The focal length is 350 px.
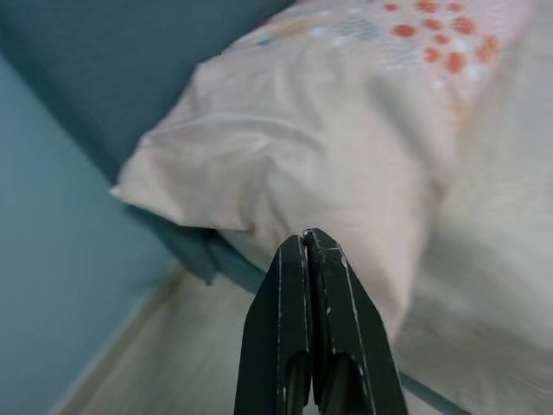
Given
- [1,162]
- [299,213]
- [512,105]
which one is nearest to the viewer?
[299,213]

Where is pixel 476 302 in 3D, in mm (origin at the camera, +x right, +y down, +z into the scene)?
(204, 100, 365)

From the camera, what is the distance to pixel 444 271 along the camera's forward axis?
0.39 metres

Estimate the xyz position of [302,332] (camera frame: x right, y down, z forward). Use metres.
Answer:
(0.004, 0.025, 0.069)

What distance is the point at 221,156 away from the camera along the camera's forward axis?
385 mm

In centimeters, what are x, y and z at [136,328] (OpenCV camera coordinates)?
(-32.6, 27.9, 80.1)

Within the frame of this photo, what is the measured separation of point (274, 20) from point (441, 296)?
1.413 ft

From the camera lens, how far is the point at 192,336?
80.2cm

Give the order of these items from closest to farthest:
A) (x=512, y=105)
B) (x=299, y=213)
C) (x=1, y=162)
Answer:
(x=299, y=213) → (x=1, y=162) → (x=512, y=105)

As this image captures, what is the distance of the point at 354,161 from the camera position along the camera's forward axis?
0.34 meters

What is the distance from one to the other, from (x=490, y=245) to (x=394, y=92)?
7.87 inches

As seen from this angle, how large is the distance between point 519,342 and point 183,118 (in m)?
0.43

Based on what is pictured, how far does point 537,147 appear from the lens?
448mm

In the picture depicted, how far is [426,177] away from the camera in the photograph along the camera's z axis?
0.36 m

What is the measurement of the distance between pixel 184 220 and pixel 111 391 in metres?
0.57

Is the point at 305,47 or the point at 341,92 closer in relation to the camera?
the point at 341,92

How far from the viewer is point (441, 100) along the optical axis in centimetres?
40.0

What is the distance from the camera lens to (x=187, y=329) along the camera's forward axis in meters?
0.81

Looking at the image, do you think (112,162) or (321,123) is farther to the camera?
(112,162)

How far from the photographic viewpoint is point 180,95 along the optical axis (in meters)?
0.46

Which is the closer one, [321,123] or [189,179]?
[321,123]

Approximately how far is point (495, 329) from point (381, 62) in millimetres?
312

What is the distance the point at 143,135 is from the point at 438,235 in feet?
1.23
